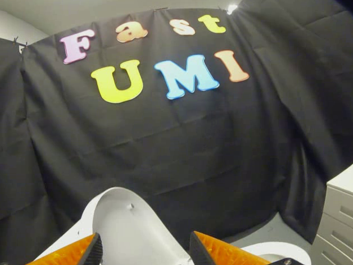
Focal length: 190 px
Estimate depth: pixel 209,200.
42.2 in
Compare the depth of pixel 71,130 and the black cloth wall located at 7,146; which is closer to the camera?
the black cloth wall located at 7,146
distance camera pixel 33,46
43.9 in
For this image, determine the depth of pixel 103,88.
43.8 in
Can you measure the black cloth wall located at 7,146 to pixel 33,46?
44.9 in
